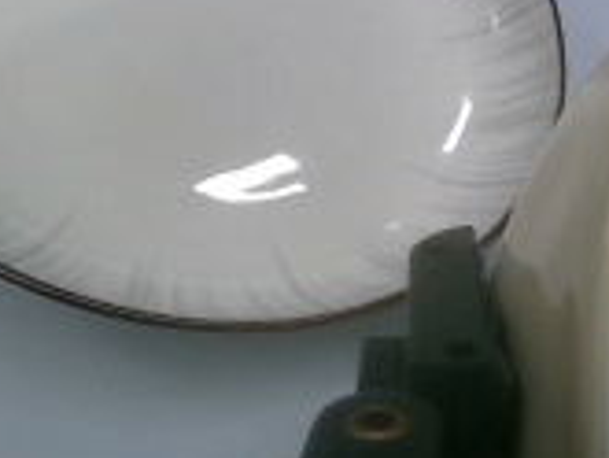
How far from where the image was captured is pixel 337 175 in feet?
0.679

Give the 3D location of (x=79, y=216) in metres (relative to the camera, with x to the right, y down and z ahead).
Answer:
(-0.048, -0.003, 0.184)

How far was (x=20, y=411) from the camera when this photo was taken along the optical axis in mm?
173

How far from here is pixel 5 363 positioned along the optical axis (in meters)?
0.176

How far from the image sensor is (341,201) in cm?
20.3

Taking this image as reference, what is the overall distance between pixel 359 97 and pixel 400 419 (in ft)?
0.529

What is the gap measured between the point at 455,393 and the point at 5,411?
0.417 feet

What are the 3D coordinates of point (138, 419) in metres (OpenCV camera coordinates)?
(-0.034, 0.041, 0.177)

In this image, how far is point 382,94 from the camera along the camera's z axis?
0.221 meters

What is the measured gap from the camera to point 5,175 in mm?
184

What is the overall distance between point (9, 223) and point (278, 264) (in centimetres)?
5.7

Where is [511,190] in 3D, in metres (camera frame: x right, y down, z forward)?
(0.050, -0.009, 0.190)

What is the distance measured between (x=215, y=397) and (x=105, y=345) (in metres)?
0.026

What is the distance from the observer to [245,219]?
0.196 metres

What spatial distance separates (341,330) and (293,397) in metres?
0.020

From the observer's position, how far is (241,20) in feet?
0.725

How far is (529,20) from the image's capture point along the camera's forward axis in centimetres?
21.7

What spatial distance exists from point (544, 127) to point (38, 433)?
0.134 m
